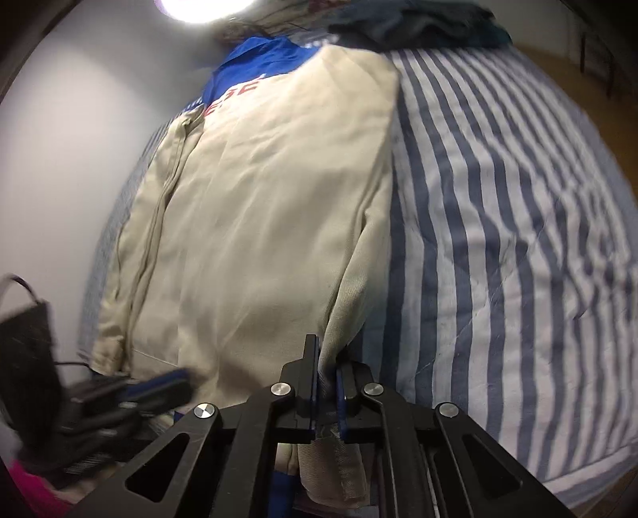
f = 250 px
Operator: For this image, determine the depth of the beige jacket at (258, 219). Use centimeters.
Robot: Close to 19.1 centimetres.
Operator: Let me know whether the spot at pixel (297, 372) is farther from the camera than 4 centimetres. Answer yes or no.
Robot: Yes.
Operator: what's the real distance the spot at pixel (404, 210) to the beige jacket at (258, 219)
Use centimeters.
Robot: I'd say 11.3 centimetres.
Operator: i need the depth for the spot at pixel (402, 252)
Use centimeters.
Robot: I'd estimate 15.5 centimetres.
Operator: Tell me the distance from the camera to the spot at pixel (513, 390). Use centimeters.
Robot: About 10.2 centimetres from the camera.
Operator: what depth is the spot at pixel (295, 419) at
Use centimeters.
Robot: Close to 7.2 centimetres.
